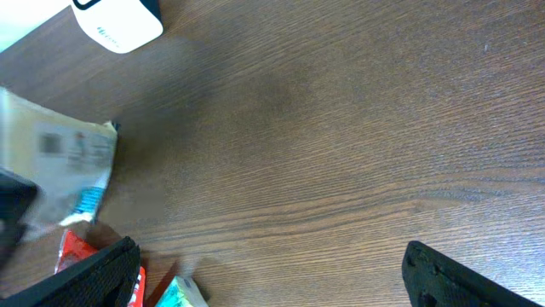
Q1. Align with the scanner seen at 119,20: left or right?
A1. Left, that's it.

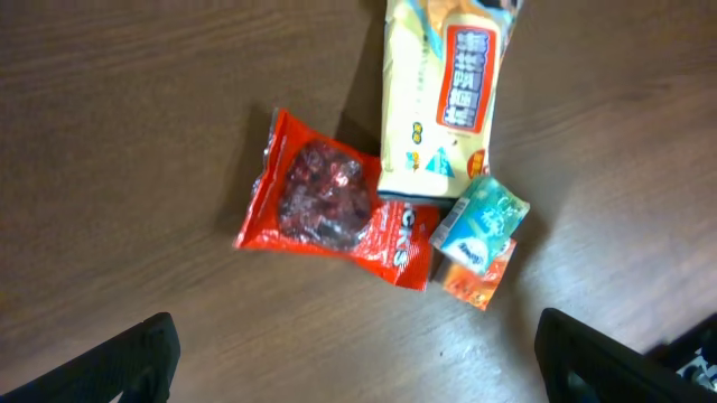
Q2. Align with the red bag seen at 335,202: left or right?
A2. Left, that's it.

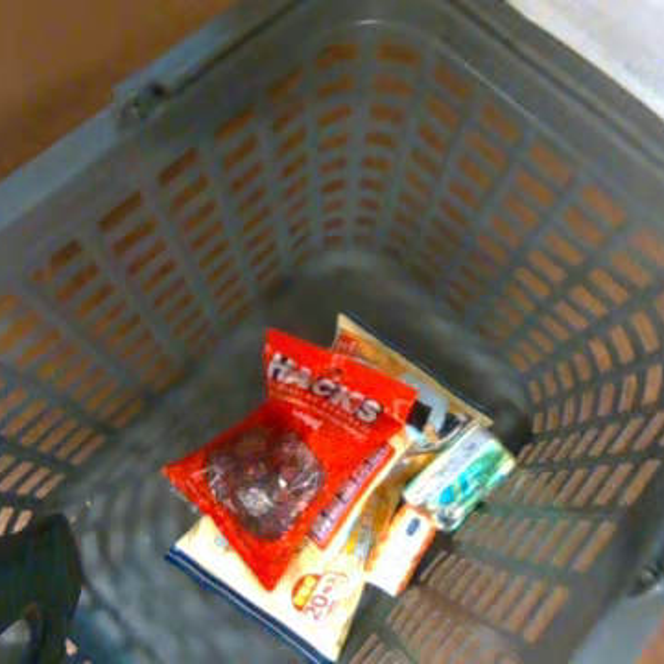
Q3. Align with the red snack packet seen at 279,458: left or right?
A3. Left, that's it.

